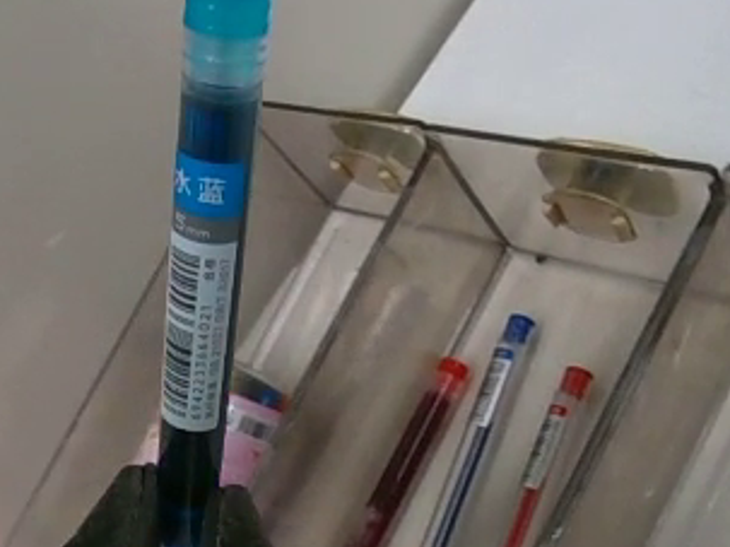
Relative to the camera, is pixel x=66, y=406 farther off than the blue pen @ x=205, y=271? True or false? True
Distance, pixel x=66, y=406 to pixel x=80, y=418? Roughly 0.008 m
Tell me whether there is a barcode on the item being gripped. Yes, there is.
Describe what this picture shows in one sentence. A dark gripper holds up a blue pen with a barcode label in front of a clear, divided organiser that has red and blue pens inside.
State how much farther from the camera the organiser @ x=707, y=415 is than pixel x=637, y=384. Roughly 0.045 m
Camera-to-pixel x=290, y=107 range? Roughly 0.312 m
